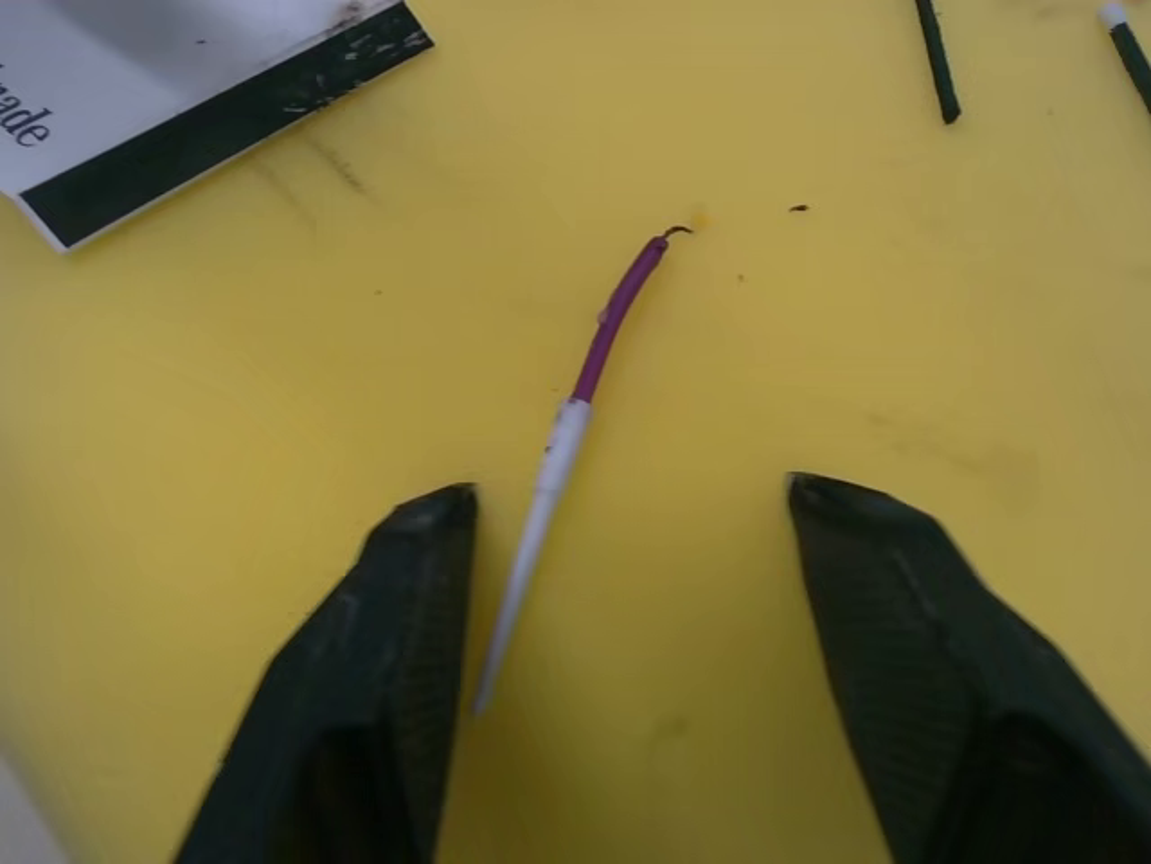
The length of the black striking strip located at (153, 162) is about 3.2 inches.
